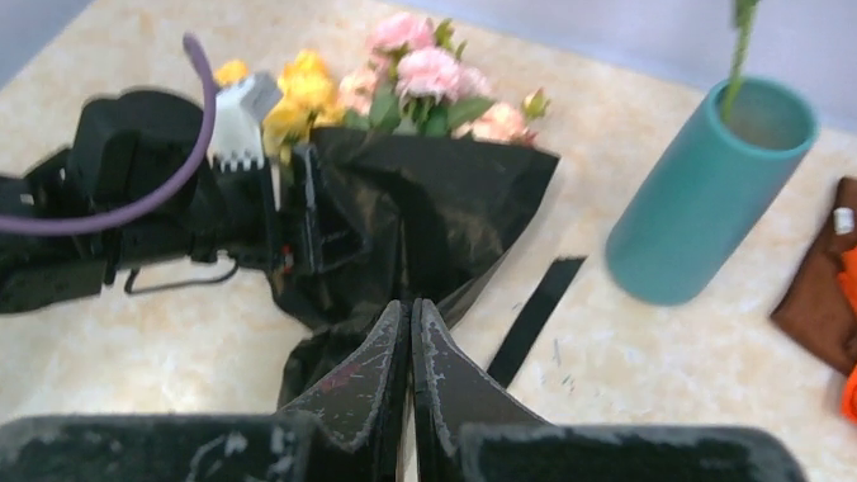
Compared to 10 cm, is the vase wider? no
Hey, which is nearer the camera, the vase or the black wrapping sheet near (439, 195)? vase
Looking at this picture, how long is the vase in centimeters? 21.8
